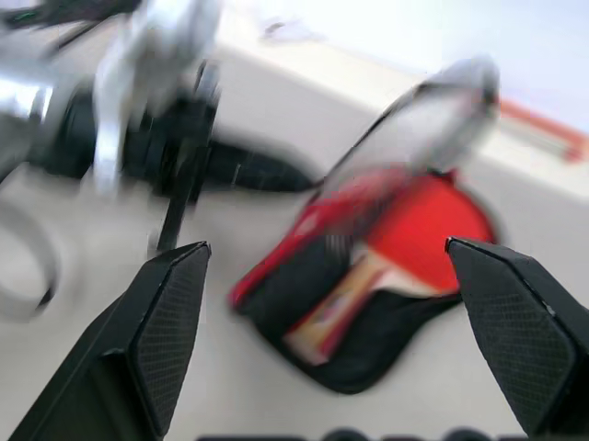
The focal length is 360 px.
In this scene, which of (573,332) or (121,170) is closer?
(573,332)

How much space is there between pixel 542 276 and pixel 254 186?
162 millimetres

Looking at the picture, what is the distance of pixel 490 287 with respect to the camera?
0.08 metres

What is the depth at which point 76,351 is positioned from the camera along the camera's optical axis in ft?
0.20

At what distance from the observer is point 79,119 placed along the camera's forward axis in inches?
7.15

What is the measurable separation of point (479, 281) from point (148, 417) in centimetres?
7.9

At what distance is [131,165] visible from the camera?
0.19 m

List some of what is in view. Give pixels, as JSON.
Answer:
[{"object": "table tennis paddle", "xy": [418, 230]}]

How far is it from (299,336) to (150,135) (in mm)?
157

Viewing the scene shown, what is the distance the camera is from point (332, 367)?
24.0cm

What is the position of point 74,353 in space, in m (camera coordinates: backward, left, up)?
(-0.060, 0.036, -0.022)

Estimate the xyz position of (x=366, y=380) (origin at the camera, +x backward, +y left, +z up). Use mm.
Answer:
(-237, -50, -105)

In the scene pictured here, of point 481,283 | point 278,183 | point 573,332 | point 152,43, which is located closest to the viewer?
point 573,332

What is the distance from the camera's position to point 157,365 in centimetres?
6.8

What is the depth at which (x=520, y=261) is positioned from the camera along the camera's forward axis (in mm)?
79

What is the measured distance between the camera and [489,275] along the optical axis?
8.3 cm

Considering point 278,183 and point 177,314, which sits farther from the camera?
point 278,183
